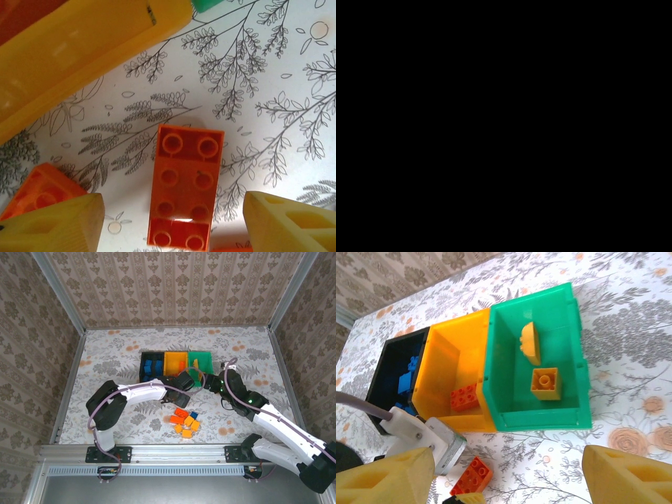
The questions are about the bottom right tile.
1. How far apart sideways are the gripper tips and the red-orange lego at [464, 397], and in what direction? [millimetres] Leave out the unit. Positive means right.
-67
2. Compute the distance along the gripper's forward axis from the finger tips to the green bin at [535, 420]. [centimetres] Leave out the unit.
13.6
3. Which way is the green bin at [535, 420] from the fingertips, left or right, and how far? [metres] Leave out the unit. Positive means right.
0.037
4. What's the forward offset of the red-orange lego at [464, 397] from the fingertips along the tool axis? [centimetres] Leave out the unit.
22.1
